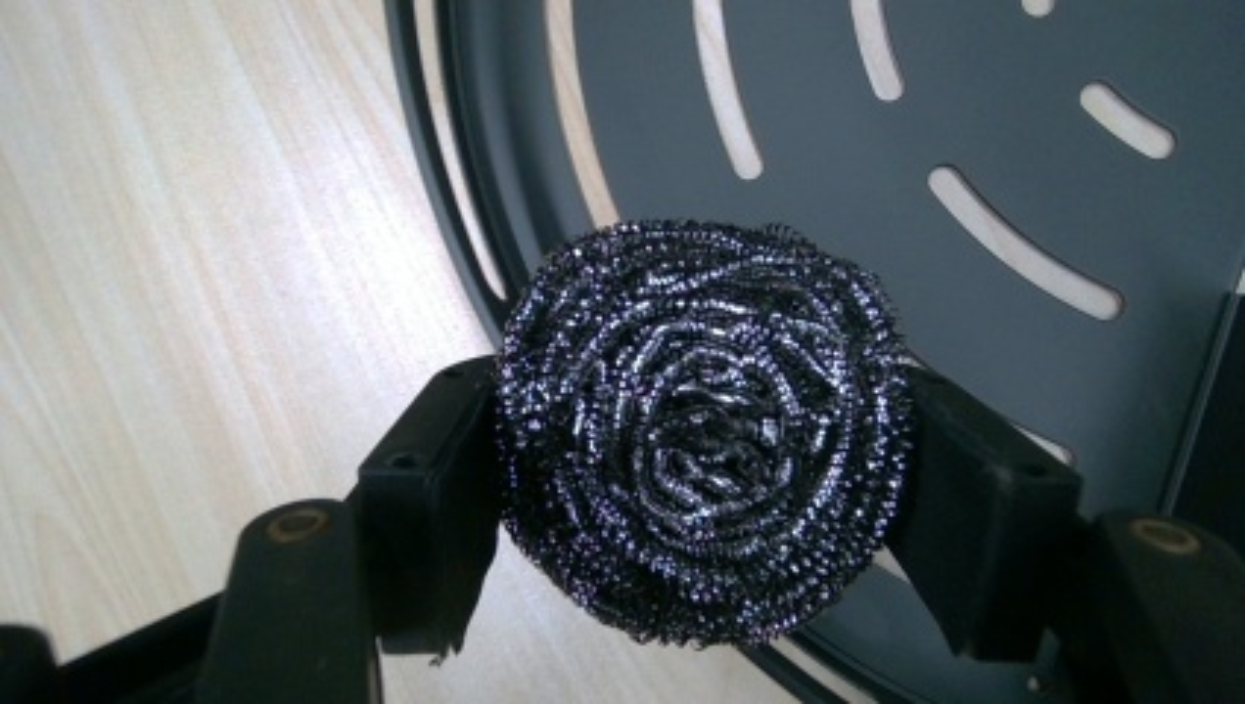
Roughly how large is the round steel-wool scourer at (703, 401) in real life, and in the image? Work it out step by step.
Actual size ≈ 5.4 cm
Edge pixels: (703, 224), (703, 643)
Size in the image = 643 - 224 = 419 px
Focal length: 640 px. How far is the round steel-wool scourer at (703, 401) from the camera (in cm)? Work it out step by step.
Depth = focal length * actual size / size in the image = 640 * 5.4 / 419 = 8.2 cm
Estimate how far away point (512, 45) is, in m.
0.174
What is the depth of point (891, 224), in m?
0.164
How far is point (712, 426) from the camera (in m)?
0.079
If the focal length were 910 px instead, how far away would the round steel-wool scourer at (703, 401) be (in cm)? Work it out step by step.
Depth = focal length * actual size / size in the image = 910 * 5.4 / 419 = 11.7 cm
